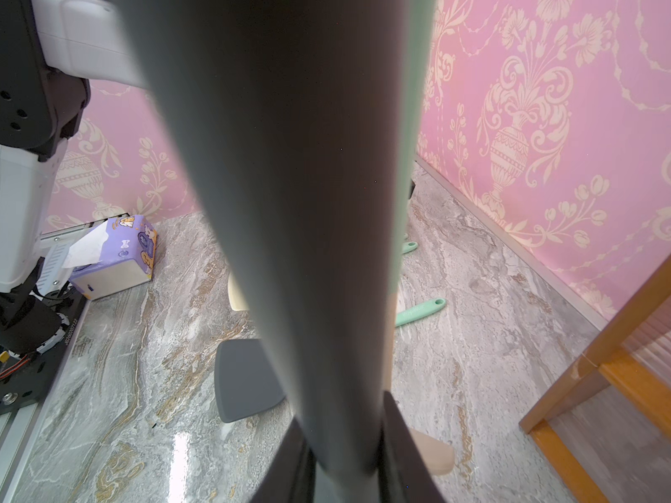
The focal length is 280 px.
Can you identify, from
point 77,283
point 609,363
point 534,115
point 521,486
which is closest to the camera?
point 609,363

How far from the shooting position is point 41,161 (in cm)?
27.1

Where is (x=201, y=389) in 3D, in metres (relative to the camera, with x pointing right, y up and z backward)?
(-0.173, -0.166, -0.373)

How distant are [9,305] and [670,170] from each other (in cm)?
80.0

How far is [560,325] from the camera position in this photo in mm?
373

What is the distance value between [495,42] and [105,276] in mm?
725

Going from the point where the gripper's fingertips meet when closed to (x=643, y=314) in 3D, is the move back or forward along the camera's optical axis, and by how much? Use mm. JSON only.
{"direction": "forward", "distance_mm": 57}

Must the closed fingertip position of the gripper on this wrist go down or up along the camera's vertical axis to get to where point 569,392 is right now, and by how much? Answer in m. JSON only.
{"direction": "down", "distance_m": 0.055}

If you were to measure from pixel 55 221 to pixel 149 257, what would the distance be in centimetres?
30.1

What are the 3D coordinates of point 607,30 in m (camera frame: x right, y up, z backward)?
(0.299, 0.227, -0.296)

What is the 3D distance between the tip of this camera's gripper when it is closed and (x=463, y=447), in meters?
0.279

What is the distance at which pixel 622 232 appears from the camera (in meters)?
0.336

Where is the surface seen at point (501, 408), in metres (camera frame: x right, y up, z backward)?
(0.189, -0.165, -0.316)

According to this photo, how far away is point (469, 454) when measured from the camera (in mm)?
292

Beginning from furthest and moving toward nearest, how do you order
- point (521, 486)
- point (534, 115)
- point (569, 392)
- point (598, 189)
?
point (534, 115)
point (598, 189)
point (521, 486)
point (569, 392)

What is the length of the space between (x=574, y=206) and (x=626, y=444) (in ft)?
0.877

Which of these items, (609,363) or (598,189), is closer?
(609,363)

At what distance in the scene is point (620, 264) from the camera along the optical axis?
0.349 metres

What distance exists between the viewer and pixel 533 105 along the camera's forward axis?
15.88 inches

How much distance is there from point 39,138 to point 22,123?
0.043ft

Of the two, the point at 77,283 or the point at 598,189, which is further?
the point at 77,283

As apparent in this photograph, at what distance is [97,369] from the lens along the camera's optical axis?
1.344 feet

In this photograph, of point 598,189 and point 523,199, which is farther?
point 523,199

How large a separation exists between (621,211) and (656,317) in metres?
0.244

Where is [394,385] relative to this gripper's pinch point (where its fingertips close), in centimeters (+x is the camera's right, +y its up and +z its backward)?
(6.9, -10.4, -25.1)

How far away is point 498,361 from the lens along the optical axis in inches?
13.82

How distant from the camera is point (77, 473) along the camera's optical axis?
32.5cm
